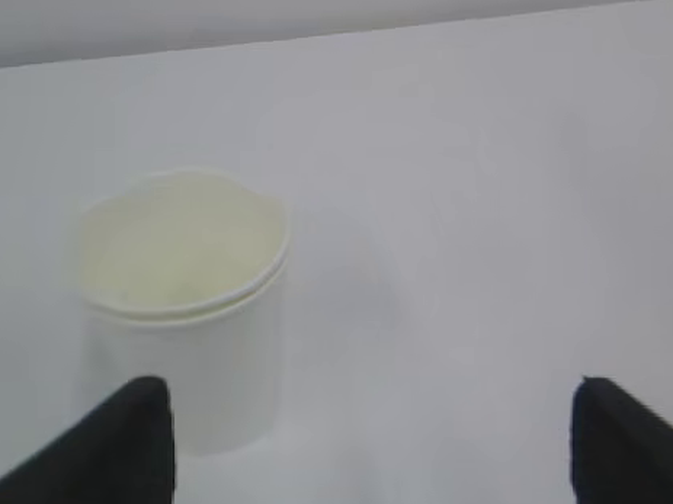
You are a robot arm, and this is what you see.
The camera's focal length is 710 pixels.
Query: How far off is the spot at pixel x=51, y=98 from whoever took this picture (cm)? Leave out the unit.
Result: 49.4
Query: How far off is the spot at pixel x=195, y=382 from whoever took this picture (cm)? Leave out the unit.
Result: 24.2
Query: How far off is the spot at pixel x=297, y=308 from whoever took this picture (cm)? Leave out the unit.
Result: 33.8
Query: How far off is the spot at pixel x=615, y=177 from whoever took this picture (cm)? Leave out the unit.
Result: 40.9
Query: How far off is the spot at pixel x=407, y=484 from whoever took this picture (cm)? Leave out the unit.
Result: 26.7
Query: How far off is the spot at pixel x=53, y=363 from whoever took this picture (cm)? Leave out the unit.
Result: 31.7
